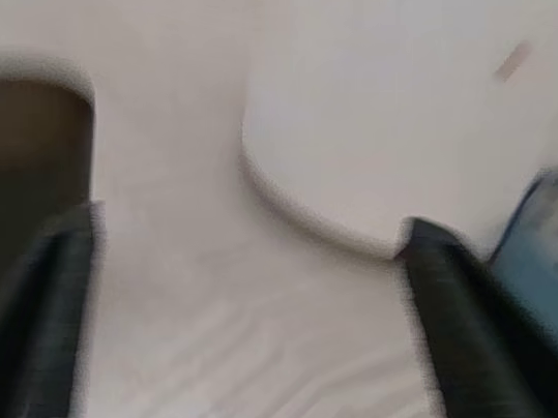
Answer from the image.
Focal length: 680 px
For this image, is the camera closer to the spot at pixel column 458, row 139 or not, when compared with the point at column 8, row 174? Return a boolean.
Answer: false
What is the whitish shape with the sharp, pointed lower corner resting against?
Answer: Its lower corner is rounded, not pointed.
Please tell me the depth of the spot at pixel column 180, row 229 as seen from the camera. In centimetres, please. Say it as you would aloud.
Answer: forty-three centimetres
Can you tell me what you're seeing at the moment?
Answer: I see a blurry close-up of a pale surface with a whitish, round-cornered shape on it, a dark brownish area at the left, something bluish at the right, and dark gripper fingers at the lower edges.
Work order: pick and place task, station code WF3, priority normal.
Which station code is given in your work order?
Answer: WF3
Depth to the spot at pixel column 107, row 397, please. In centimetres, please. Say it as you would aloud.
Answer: thirty-two centimetres
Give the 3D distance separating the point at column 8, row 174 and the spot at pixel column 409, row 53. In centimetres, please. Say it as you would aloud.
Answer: twenty centimetres
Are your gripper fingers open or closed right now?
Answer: Open, with a gap between them.
